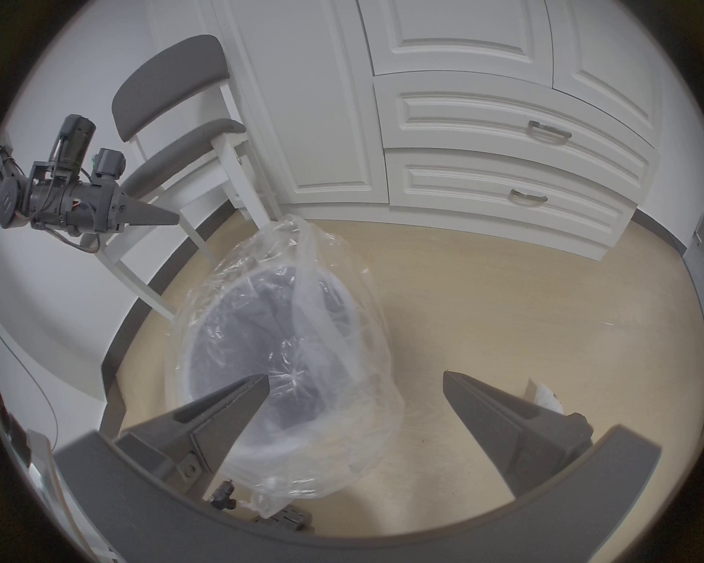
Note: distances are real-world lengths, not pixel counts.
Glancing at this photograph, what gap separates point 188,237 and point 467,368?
128.3 centimetres

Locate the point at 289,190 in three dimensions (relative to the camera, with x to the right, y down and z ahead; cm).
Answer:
(-23.7, -34.6, 66.5)

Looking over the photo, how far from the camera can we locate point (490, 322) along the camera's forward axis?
0.368 meters

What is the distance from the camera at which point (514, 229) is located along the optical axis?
46.1 cm

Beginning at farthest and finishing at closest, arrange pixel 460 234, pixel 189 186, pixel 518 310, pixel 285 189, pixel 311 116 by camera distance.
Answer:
pixel 285 189 → pixel 460 234 → pixel 311 116 → pixel 518 310 → pixel 189 186

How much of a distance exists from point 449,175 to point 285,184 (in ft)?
1.832

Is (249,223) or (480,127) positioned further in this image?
(249,223)

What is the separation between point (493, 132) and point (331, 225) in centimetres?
58.6

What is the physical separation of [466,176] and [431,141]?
0.435 ft

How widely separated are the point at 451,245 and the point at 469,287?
15.9cm

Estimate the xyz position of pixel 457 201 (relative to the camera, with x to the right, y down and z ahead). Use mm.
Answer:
(299, -228, 475)

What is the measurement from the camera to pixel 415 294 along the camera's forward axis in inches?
17.97

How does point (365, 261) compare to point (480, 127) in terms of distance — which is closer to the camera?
point (480, 127)

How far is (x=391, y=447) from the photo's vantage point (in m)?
0.268

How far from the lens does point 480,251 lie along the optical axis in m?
0.493

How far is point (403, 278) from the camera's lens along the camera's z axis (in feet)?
1.619

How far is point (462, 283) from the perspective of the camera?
1.462 feet

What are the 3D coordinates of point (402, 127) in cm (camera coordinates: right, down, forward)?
(12.0, -36.7, 36.9)

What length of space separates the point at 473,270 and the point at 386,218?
1.085 ft

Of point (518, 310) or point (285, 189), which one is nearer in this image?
point (518, 310)

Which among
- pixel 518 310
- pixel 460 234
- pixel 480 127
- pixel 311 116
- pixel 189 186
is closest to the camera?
pixel 189 186

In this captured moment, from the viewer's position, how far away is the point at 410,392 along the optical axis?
0.324m

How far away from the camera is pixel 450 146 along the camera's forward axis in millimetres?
360
